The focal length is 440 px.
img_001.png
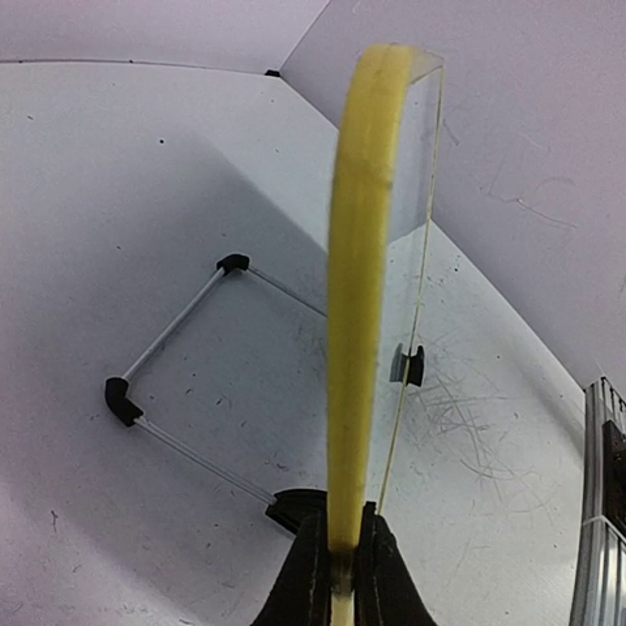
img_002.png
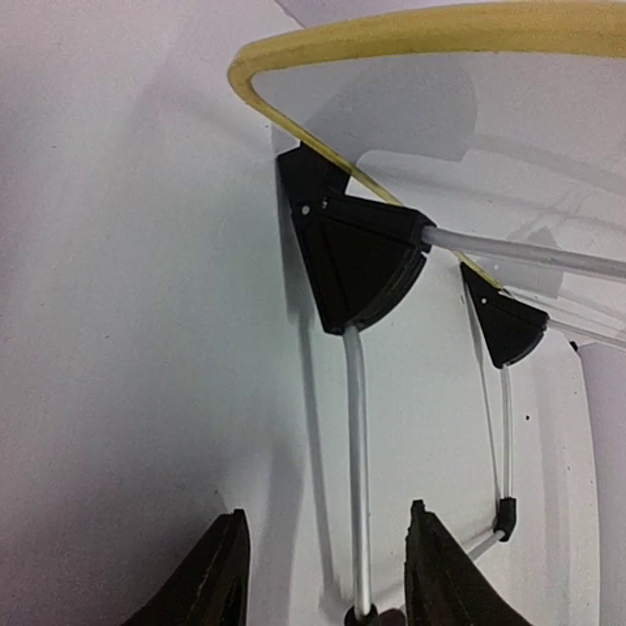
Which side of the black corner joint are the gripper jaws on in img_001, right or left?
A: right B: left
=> A: right
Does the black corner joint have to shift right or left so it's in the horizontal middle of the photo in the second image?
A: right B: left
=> B: left
